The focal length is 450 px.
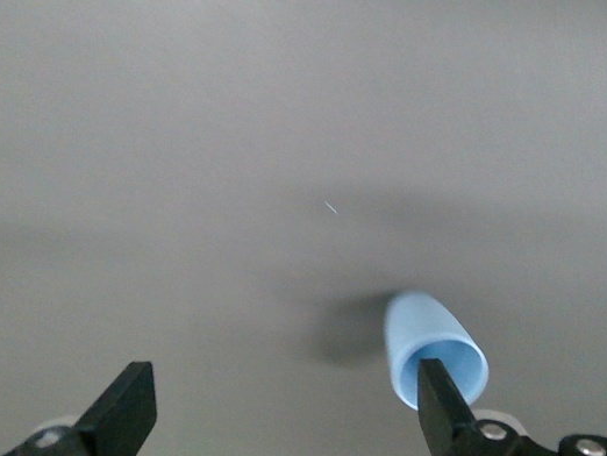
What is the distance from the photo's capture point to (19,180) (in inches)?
16.86

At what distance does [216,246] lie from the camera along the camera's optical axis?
448 millimetres

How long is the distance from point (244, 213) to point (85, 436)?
1.081 ft

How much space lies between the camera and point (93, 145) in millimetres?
418

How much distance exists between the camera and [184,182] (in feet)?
1.41

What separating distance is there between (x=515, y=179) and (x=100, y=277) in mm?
422

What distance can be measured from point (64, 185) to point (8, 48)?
0.12 m

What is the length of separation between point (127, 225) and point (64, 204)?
0.201 ft

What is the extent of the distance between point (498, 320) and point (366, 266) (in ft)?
0.51

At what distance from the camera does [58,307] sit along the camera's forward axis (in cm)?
47.0

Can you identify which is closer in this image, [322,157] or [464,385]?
[464,385]

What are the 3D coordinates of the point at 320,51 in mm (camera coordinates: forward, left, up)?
(391, -15, 155)

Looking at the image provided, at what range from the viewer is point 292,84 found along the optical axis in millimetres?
401

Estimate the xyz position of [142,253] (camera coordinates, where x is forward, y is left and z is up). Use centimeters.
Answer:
(45.1, 15.9, -2.5)

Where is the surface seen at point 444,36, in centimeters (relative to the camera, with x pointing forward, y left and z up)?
(38.7, -12.4, 16.8)

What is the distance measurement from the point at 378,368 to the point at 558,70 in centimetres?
34.5

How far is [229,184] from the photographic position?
42.9 cm

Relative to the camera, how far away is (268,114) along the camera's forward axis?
40.9 cm

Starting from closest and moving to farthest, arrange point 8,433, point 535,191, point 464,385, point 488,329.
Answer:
point 464,385
point 535,191
point 488,329
point 8,433

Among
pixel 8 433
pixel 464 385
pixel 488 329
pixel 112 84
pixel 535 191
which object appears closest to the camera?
pixel 464 385

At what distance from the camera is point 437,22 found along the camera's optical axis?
0.38 meters

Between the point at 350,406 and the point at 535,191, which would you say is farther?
the point at 350,406
